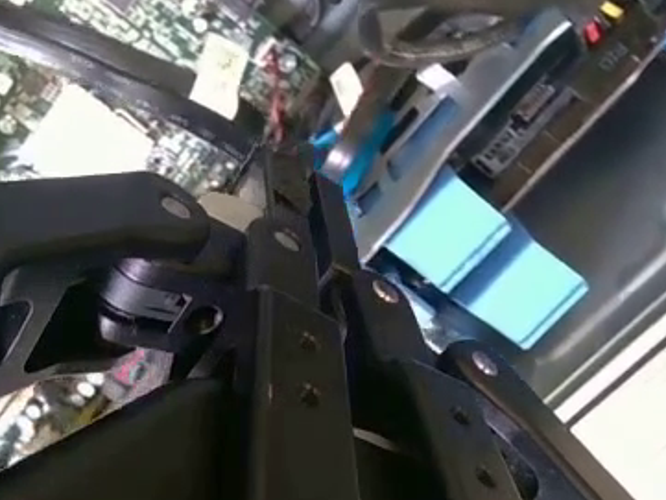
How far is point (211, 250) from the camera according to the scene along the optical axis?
0.11 meters

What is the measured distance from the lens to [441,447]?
0.09 meters

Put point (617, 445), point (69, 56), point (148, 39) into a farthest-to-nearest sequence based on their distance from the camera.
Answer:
1. point (617, 445)
2. point (148, 39)
3. point (69, 56)

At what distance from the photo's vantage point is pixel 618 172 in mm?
258

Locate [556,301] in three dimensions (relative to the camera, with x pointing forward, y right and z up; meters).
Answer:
(0.207, 0.061, -0.014)

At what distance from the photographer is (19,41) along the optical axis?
0.17 meters

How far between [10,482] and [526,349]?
171mm

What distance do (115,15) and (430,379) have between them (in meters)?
0.25

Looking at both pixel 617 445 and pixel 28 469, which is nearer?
pixel 28 469

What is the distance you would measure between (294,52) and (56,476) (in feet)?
0.86

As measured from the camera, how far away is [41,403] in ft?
1.19

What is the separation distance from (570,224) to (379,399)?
17.8 cm

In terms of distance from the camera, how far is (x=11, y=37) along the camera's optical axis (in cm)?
16.8

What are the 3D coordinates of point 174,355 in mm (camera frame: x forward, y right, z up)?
(106, -23, -15)

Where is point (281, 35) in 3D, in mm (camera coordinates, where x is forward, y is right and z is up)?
(304, -22, 90)

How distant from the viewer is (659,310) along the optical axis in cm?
20.2

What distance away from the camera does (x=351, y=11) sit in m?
0.31

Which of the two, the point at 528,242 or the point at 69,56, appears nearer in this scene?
the point at 69,56

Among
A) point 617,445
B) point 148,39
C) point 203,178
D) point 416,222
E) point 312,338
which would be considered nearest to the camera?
point 312,338

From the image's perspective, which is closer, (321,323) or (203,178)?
(321,323)

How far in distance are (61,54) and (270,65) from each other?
0.15 metres

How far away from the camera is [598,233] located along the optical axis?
9.70 inches

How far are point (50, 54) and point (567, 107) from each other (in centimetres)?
13.0
